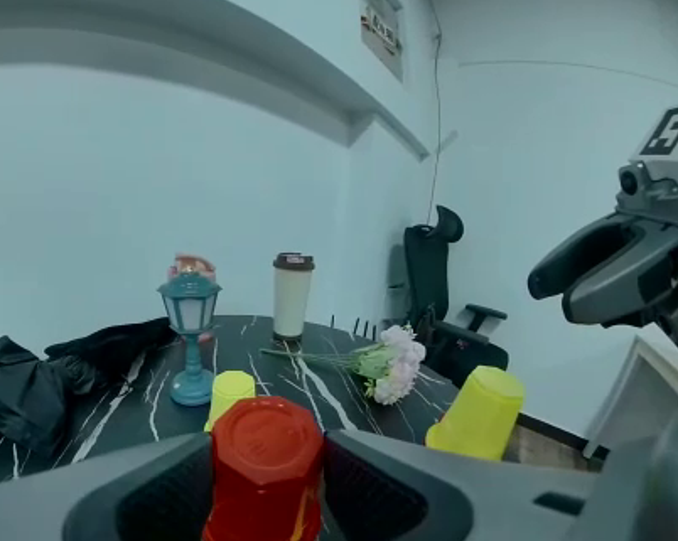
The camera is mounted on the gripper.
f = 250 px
(1) Of the office chair at <437, 280> and the black cloth at <32, 391>, which one is farther from the camera?
Solution: The office chair
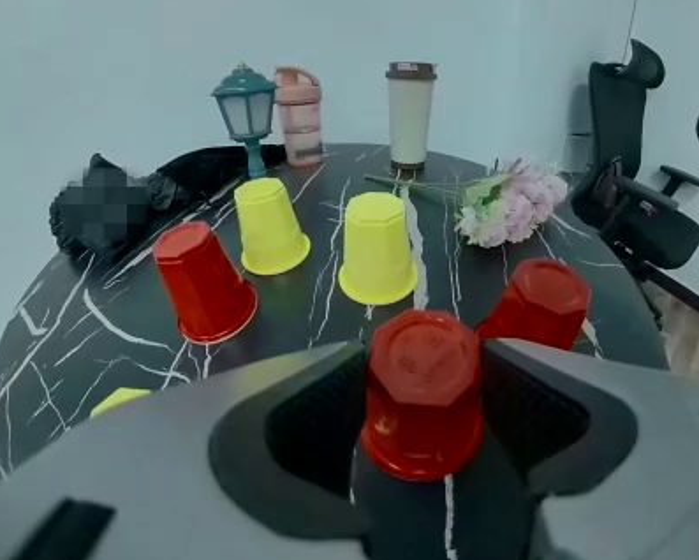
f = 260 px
(2) Of the white tumbler at <412, 115> and the red cup at <421, 390>, which one is farther from the camera?
Solution: The white tumbler
